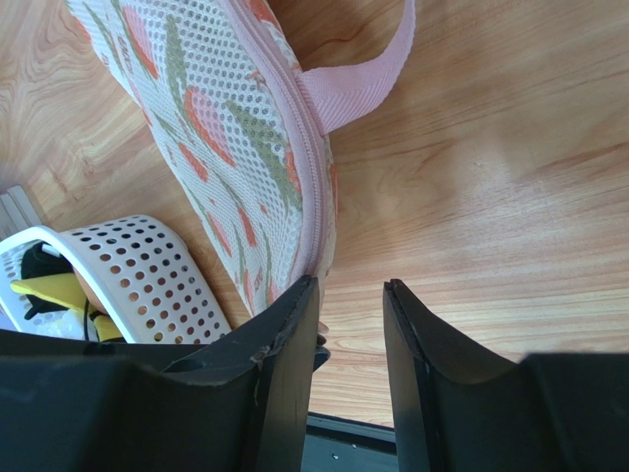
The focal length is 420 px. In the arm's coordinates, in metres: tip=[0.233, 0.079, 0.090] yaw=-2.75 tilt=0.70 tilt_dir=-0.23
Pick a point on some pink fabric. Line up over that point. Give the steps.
Pink fabric: at (335, 82)
Where the gripper would land: (439, 205)
Error right in the image ≈ -0.016 m
Error up in the image ≈ 0.064 m
Image right, in the arm's axes = (cos(yaw), sin(yaw)) = (cos(-2.75), sin(-2.75)) = (-0.924, -0.382)
Image up, in the arm's axes = (-sin(yaw), cos(yaw)) = (0.382, -0.924)
Move = error right × image right + error up × image up = -0.016 × (-0.924, -0.382) + 0.064 × (0.382, -0.924) = (0.039, -0.053) m
Target = tip + move = (0.233, 0.079) + (0.039, -0.053) = (0.272, 0.026) m
Length of the move = √(0.039² + (-0.053)²) = 0.066 m
Lined up to begin with (within 0.02 m)? 0.066 ≥ 0.02, so no
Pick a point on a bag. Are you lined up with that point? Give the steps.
Bag: at (242, 112)
Where the gripper would land: (439, 205)
Error right in the image ≈ -0.058 m
Error up in the image ≈ 0.051 m
Image right, in the arm's axes = (cos(yaw), sin(yaw)) = (cos(-2.75), sin(-2.75)) = (-0.924, -0.382)
Image up, in the arm's axes = (-sin(yaw), cos(yaw)) = (0.382, -0.924)
Move = error right × image right + error up × image up = -0.058 × (-0.924, -0.382) + 0.051 × (0.382, -0.924) = (0.073, -0.025) m
Target = tip + move = (0.233, 0.079) + (0.073, -0.025) = (0.306, 0.054) m
Length of the move = √(0.073² + (-0.025)²) = 0.077 m
Lined up (within 0.02 m)? 0.077 ≥ 0.02, so no
